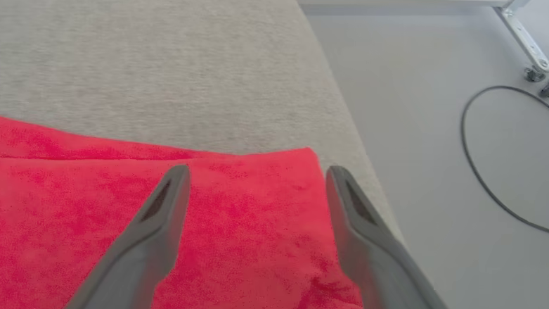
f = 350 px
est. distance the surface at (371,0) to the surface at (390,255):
28 inches
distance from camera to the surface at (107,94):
8 inches
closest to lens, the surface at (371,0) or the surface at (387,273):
The surface at (387,273)
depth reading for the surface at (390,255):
3 inches
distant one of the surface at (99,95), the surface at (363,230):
The surface at (99,95)
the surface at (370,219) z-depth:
3 inches
